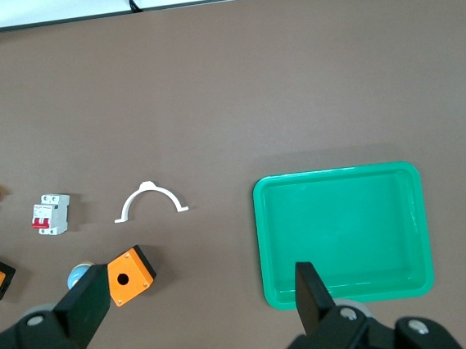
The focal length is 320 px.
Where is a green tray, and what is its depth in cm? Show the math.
Location: (355, 221)
Endpoints: (259, 245), (426, 227)
Apparent size = √((426 − 259)² + (245 − 227)²) = 168 px
Actual size ≈ 33.0 cm
Distance from the camera = focal length × actual size / apparent size = 320 × 33.0 / 168 = 62.9 cm
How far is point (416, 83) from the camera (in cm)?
66.0
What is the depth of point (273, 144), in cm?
66.1
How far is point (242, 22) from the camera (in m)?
0.68
